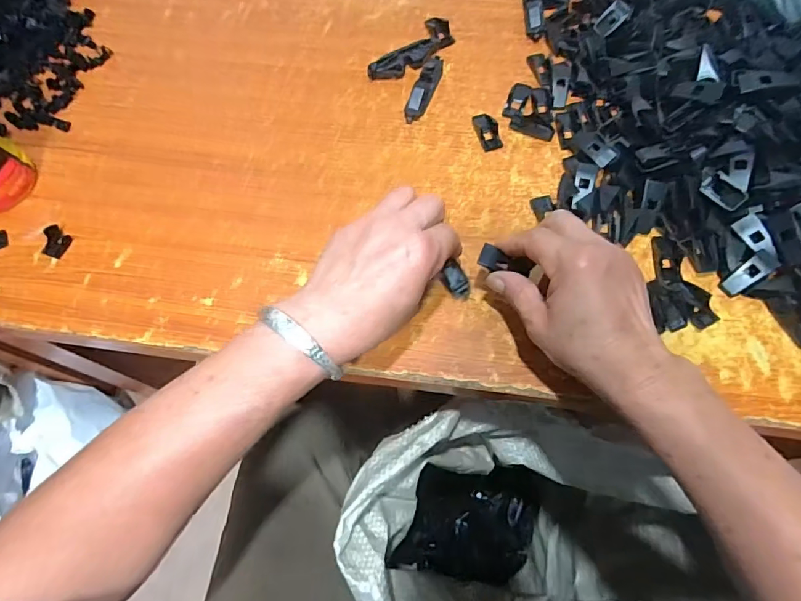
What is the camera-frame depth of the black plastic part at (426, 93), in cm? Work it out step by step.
Opposite edges: (438, 56), (408, 123)
Actual size across the view ~ 7.1 cm
Size in the image = sqrt((438 - 408)**2 + (123 - 56)**2) = 73 px
Focal length ~ 470 px
Depth = focal length * actual size / size in the image = 470 * 7.1 / 73 = 45.7 cm
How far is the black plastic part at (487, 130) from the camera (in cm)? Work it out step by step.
Opposite edges: (481, 113), (494, 150)
Actual size across the view ~ 3.7 cm
Size in the image = sqrt((494 - 481)**2 + (150 - 113)**2) = 39 px
Depth = focal length * actual size / size in the image = 470 * 3.7 / 39 = 44.6 cm
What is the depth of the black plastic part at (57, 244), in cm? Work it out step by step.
Opposite edges: (62, 228), (43, 254)
Actual size across the view ~ 2.7 cm
Size in the image = sqrt((62 - 43)**2 + (254 - 228)**2) = 32 px
Depth = focal length * actual size / size in the image = 470 * 2.7 / 32 = 39.7 cm
